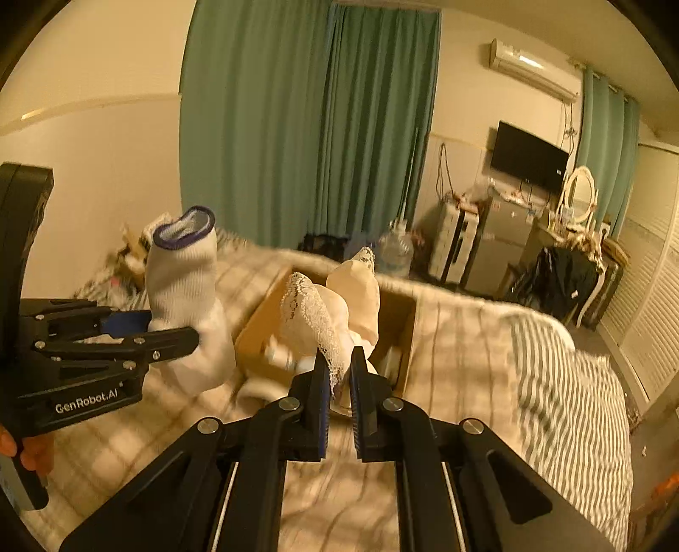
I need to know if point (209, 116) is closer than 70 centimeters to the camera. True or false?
False
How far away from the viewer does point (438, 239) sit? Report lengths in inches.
About 71.4 inches
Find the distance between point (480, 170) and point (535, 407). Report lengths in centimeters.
About 208.7 centimeters
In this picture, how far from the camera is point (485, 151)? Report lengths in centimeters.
About 171.0 centimeters
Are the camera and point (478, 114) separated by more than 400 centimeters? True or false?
False
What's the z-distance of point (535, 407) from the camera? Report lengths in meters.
About 0.282 meters
